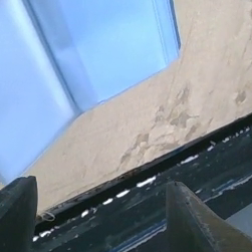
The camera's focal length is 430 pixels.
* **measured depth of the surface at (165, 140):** 0.34 m
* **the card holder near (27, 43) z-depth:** 0.21 m
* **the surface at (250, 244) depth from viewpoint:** 0.09 m
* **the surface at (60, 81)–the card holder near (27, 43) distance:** 0.03 m
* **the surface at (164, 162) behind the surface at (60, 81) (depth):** 0.11 m
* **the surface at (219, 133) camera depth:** 0.38 m
